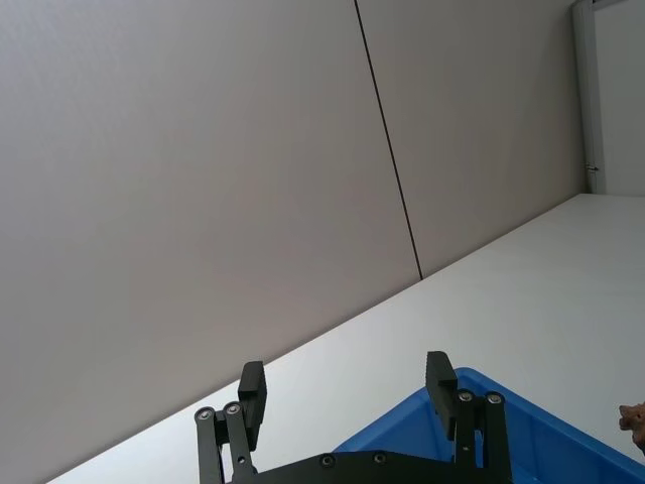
Camera-to-surface at x=130, y=44 range? Tell me briefly.
=> Approximately 17.0in.
Is the surface at x=612, y=184 less than 67in from the camera?
=> Yes
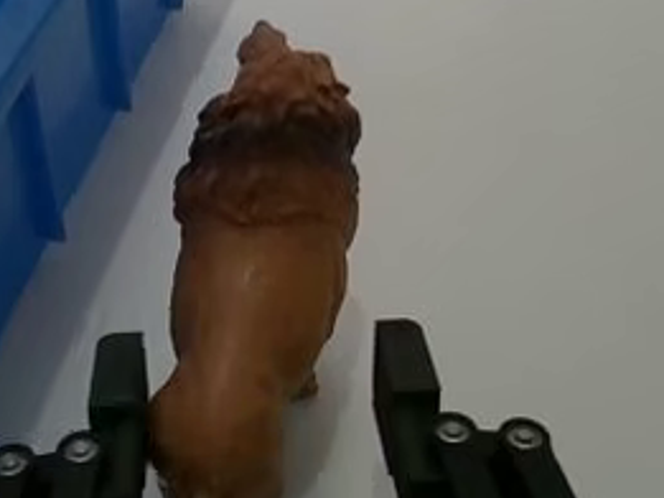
Camera-to-surface at x=637, y=115 range? Tell me briefly.
=> Approximately 11.2in.
Is the surface at x=469, y=209 less than 17in from the camera?
=> Yes
